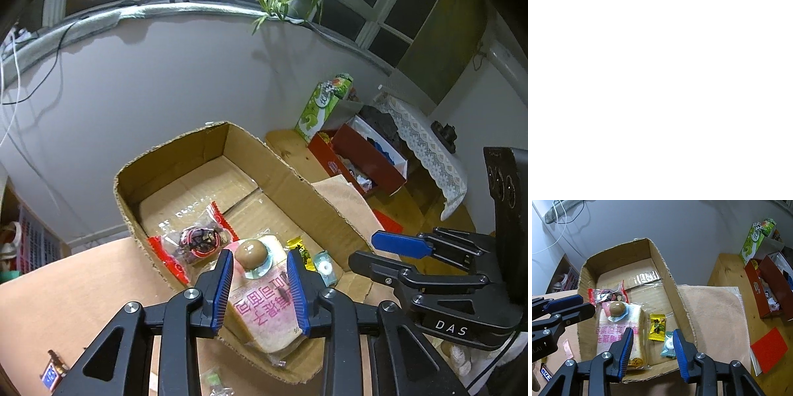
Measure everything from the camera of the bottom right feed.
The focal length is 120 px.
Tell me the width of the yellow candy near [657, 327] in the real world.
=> It's about 2.5 centimetres across.
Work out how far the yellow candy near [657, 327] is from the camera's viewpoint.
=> Close to 20.8 centimetres.
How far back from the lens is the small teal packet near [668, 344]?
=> Its depth is about 19.7 centimetres.
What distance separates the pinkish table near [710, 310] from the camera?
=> That's 22.5 centimetres.
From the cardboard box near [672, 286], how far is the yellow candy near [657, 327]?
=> My estimate is 7.4 centimetres.
